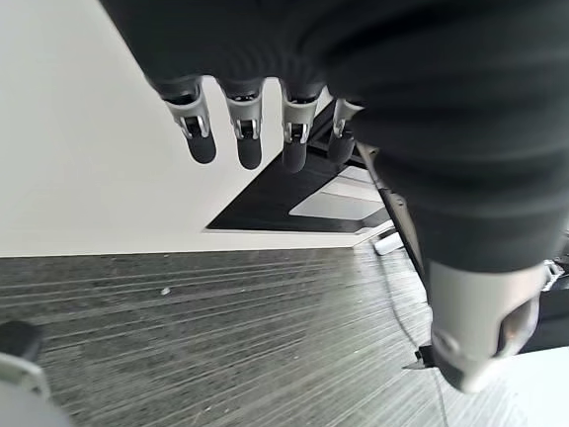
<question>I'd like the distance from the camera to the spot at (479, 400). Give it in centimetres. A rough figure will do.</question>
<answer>113 cm</answer>
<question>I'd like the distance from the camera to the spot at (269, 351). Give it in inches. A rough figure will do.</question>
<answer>26 in</answer>
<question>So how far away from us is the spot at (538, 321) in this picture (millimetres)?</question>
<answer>250 mm</answer>
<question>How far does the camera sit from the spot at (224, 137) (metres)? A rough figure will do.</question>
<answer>0.40 m</answer>
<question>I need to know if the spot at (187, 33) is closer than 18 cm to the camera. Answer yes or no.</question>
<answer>yes</answer>
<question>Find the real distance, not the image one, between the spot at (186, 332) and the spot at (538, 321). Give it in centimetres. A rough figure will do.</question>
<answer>54 cm</answer>
